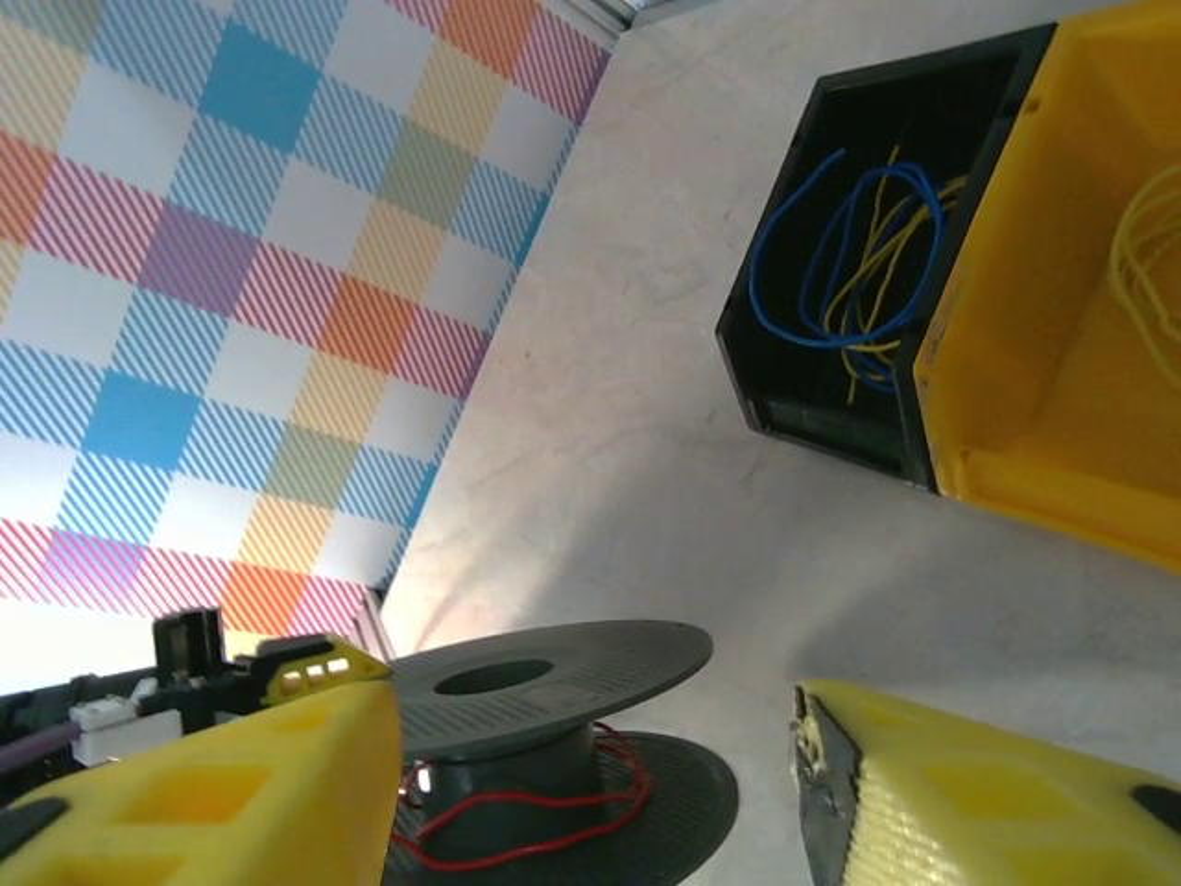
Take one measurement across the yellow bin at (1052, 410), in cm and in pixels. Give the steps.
Physical span ≈ 17.5 cm
Opposite edges: (1047, 54), (1047, 525)
Apparent span = 525 - 54 = 471 px
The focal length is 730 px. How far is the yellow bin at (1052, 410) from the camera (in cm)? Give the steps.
Depth = focal length · physical span / apparent span = 730 · 17.5 / 471 = 27.1 cm
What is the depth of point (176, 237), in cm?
69.6
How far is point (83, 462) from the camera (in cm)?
72.1
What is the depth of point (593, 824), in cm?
29.9
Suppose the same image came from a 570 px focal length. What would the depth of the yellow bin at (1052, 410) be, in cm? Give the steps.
Depth = focal length · physical span / apparent span = 570 · 17.5 / 471 = 21.2 cm
